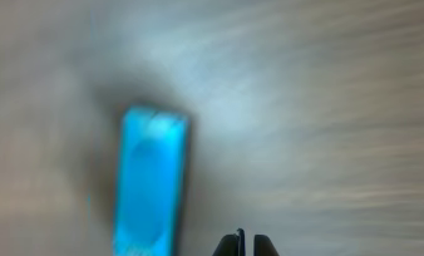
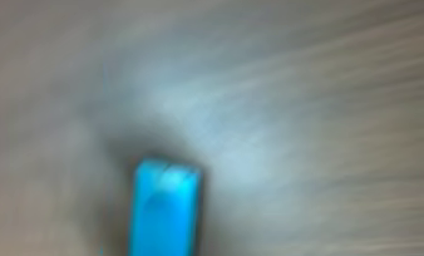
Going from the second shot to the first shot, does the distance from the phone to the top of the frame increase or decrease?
decrease
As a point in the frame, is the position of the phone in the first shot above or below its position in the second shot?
above
